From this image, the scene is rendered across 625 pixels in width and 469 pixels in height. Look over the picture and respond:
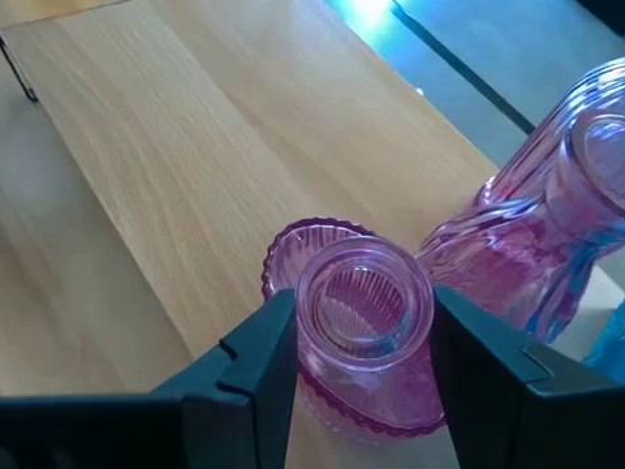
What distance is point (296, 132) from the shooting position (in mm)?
237

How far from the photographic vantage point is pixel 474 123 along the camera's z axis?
1.626m

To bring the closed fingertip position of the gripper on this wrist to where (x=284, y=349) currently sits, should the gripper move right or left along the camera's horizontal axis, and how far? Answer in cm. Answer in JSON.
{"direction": "left", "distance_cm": 1.9}

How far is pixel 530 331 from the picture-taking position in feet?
0.446

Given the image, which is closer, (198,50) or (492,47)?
(198,50)

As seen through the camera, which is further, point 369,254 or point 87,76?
point 87,76

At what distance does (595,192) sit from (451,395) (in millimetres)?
61

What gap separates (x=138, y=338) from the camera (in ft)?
0.693

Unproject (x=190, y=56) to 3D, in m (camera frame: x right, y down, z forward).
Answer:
(-0.072, -0.106, 0.253)

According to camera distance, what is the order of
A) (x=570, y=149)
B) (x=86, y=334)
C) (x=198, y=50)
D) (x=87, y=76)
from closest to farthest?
(x=570, y=149)
(x=86, y=334)
(x=87, y=76)
(x=198, y=50)

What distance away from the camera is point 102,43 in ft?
0.806

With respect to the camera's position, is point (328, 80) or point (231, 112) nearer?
point (231, 112)

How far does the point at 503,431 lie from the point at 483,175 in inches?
8.07

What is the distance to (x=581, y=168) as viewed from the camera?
101 millimetres

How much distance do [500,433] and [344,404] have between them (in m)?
0.044

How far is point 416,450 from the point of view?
0.534 ft

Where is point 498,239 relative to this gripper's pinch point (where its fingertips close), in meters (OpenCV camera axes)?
(0.046, -0.017, 0.026)

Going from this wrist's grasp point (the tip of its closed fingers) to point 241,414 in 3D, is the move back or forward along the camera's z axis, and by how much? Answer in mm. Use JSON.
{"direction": "back", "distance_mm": 54}

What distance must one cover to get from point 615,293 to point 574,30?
2476 millimetres

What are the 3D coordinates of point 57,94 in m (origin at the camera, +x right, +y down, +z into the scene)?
(-0.133, -0.073, 0.223)

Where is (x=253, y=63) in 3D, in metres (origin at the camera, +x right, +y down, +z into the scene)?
(-0.036, -0.104, 0.259)

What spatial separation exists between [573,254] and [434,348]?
59mm

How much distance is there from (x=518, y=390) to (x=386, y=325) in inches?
1.87

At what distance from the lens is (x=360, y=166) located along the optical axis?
23.2 centimetres

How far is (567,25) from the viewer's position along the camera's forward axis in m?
2.118

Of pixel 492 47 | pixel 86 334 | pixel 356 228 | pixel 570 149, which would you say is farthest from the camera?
pixel 492 47

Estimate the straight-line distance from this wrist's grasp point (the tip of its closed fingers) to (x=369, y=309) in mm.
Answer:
2
